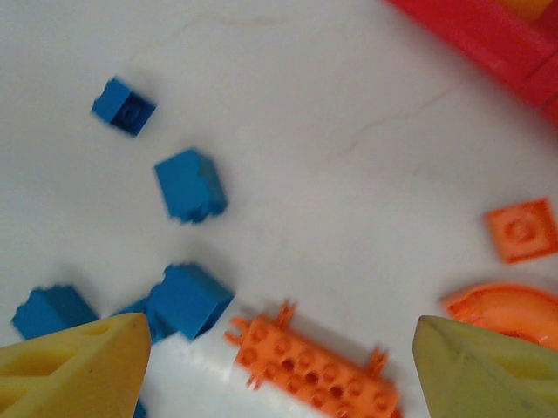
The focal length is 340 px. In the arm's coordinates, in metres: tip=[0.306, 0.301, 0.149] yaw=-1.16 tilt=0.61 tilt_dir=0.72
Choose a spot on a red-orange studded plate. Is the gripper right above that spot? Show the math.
Red-orange studded plate: pixel (314, 374)
Going straight down, the gripper lands at: (323, 282)
Offset right in the picture ≈ -0.004 m
Offset up in the picture ≈ -0.054 m
Picture right, in the arm's axes = (cos(yaw), sin(yaw)) = (cos(-1.16), sin(-1.16)) = (0.399, -0.917)
Picture up, in the arm's axes = (-sin(yaw), cos(yaw)) = (0.917, 0.399)
Move = offset right * picture right + offset up * picture up = -0.004 * (0.399, -0.917) + (-0.054) * (0.917, 0.399) = (-0.051, -0.018) m
New position = tip + move = (0.306, 0.301) + (-0.051, -0.018) = (0.255, 0.283) m
Distance to move = sqrt((-0.051)^2 + (-0.018)^2) = 0.054 m
Lined up (within 0.02 m)? 0.054 >= 0.02, so no
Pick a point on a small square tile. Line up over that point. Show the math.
Small square tile: pixel (522, 230)
Going straight down, the gripper lands at: (323, 282)
Offset right in the picture ≈ 0.115 m
Offset up in the picture ≈ 0.034 m
Picture right, in the arm's axes = (cos(yaw), sin(yaw)) = (cos(-1.16), sin(-1.16)) = (0.399, -0.917)
Picture up, in the arm's axes = (-sin(yaw), cos(yaw)) = (0.917, 0.399)
Move = offset right * picture right + offset up * picture up = 0.115 * (0.399, -0.917) + 0.034 * (0.917, 0.399) = (0.077, -0.092) m
New position = tip + move = (0.306, 0.301) + (0.077, -0.092) = (0.383, 0.209) m
Distance to move = sqrt(0.077^2 + (-0.092)^2) = 0.120 m
Lined up already (within 0.02 m)? 0.120 >= 0.02, so no
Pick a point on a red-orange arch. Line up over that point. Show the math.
Red-orange arch: pixel (510, 308)
Going straight down, the gripper lands at: (323, 282)
Offset right in the picture ≈ 0.106 m
Offset up in the picture ≈ -0.011 m
Picture right, in the arm's axes = (cos(yaw), sin(yaw)) = (cos(-1.16), sin(-1.16)) = (0.399, -0.917)
Picture up, in the arm's axes = (-sin(yaw), cos(yaw)) = (0.917, 0.399)
Move = offset right * picture right + offset up * picture up = 0.106 * (0.399, -0.917) + (-0.011) * (0.917, 0.399) = (0.032, -0.102) m
New position = tip + move = (0.306, 0.301) + (0.032, -0.102) = (0.338, 0.199) m
Distance to move = sqrt(0.032^2 + (-0.102)^2) = 0.107 m
Lined up already (within 0.02 m)? 0.107 >= 0.02, so no
